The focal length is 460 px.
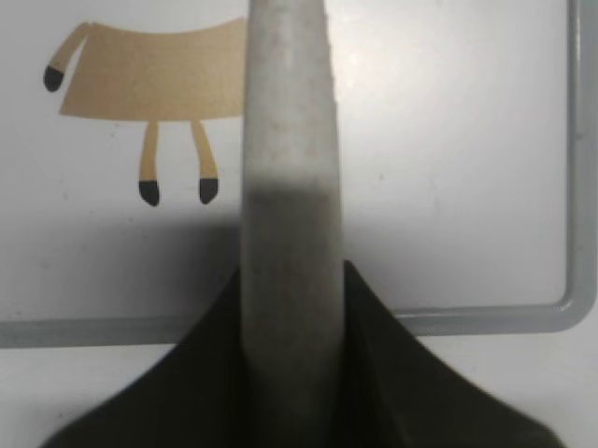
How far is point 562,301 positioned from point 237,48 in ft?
0.354

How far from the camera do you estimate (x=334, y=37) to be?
0.118 meters

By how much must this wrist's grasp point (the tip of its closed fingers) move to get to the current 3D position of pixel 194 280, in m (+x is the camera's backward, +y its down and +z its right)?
(-0.007, -0.005, -0.029)

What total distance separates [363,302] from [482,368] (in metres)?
0.060

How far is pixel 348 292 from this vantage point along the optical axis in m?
0.100

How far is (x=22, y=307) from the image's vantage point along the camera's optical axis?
0.436 feet

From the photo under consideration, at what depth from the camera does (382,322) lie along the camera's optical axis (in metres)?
0.089

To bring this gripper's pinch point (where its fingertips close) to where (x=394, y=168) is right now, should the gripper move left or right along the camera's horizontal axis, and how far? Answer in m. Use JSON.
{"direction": "right", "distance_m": 0.026}

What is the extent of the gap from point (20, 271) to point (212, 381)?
9.1 cm

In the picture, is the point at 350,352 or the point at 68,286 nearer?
the point at 350,352

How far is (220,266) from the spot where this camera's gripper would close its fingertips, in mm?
24

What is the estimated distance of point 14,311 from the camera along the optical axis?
133mm

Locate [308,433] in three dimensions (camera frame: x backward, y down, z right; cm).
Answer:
(-8.0, 4.0, 0.1)

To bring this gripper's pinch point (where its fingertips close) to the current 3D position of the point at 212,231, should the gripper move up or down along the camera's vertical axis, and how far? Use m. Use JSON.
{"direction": "up", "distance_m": 0.018}

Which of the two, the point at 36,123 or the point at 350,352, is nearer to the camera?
the point at 350,352

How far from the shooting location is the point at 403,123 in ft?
0.391

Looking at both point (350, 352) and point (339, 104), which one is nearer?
point (350, 352)

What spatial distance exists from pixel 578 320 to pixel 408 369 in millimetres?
75

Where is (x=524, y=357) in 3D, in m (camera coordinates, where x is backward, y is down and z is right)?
(-0.132, 0.043, 0.064)

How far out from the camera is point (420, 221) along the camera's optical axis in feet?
0.401

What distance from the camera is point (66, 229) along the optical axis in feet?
0.423

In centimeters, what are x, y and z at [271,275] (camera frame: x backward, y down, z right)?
(-7.7, 1.2, -0.5)

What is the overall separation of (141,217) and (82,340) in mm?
45

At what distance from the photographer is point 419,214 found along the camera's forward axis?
0.400 feet

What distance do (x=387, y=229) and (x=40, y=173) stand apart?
96 millimetres
